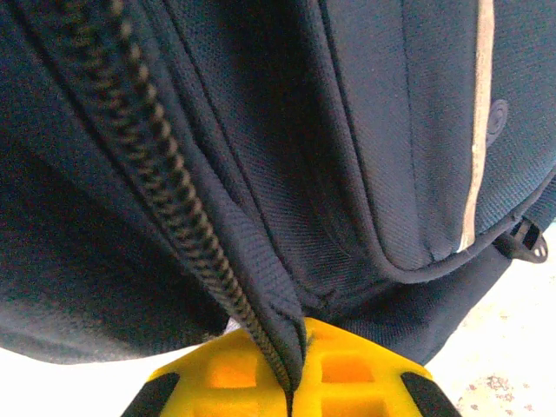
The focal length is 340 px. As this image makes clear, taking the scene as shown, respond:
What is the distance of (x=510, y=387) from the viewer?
2.101 feet

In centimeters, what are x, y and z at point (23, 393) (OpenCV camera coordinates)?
(-9.8, 7.2, 13.1)

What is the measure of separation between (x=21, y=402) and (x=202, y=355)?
11.4cm

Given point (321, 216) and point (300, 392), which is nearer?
point (300, 392)

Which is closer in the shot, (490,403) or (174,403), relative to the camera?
(174,403)

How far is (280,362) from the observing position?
0.07m

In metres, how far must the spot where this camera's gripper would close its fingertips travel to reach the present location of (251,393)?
0.04

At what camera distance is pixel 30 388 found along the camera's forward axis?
0.13 m

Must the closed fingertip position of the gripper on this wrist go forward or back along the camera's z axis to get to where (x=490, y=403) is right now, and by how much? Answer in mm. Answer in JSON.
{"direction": "forward", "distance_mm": 550}

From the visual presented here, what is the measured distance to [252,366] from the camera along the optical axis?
6.9cm

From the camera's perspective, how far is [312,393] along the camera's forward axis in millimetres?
57

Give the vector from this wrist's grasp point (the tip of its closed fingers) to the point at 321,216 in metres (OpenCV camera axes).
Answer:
(0.010, -0.032, 0.001)

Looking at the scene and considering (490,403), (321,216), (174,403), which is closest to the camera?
(174,403)

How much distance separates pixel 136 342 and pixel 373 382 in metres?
0.05

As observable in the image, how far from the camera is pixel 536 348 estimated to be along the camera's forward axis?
0.64m

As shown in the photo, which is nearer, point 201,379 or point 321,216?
point 201,379

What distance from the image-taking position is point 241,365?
70mm

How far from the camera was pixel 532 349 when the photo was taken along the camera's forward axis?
63.9 cm

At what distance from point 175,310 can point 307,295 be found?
4.3cm

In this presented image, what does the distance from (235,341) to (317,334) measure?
0.74 inches

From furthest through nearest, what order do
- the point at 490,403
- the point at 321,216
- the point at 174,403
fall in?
the point at 490,403 → the point at 321,216 → the point at 174,403

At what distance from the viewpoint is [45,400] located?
137mm

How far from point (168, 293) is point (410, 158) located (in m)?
0.07

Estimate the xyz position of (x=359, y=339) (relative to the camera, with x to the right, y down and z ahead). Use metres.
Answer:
(0.019, 0.029, 0.076)

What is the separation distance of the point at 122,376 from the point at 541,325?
30.29 inches

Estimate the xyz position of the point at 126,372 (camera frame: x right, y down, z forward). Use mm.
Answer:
(-69, 76, 156)
